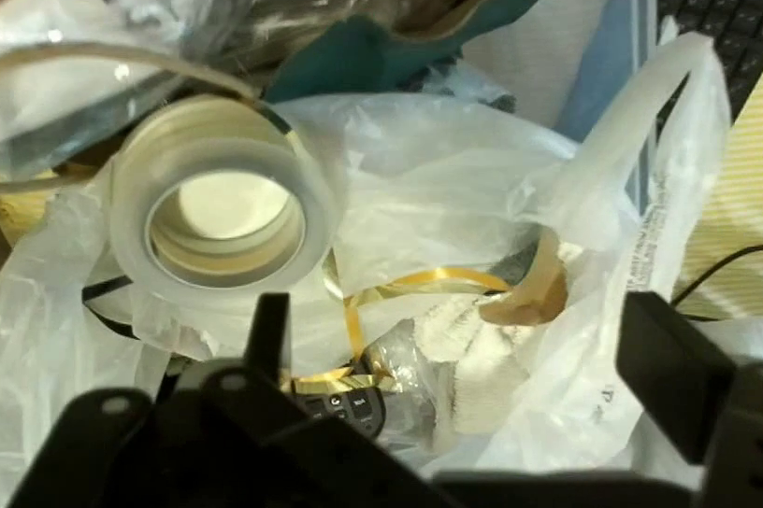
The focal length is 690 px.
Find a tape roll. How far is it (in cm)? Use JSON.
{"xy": [222, 198], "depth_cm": 25.9}
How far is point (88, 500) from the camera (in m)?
0.09
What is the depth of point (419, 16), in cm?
30.4
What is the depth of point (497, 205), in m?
0.27
